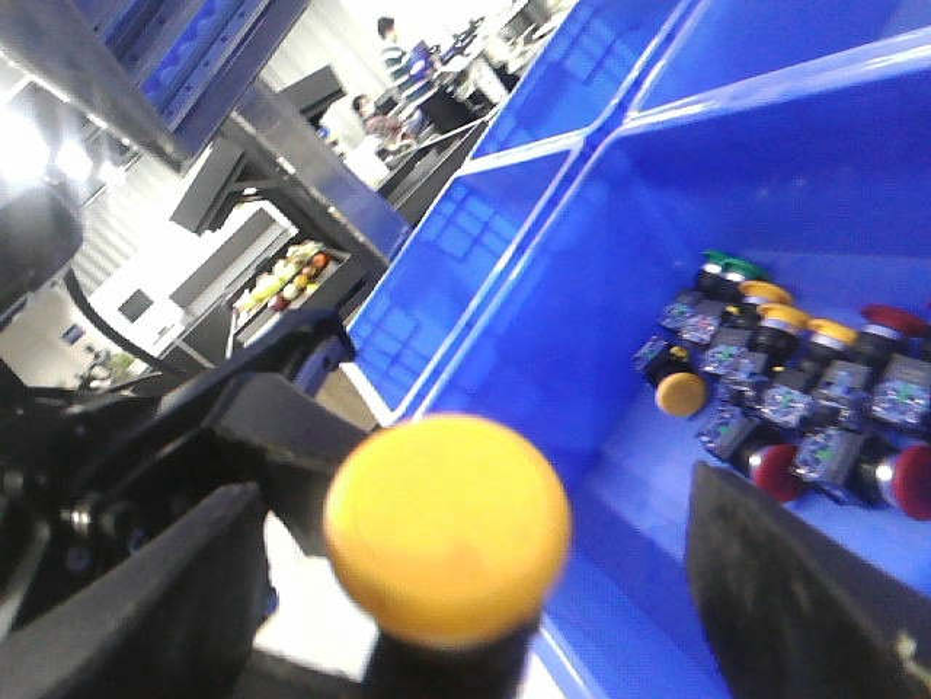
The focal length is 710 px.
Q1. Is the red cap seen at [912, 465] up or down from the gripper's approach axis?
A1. down

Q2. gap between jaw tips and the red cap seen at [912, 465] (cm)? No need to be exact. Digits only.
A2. 33

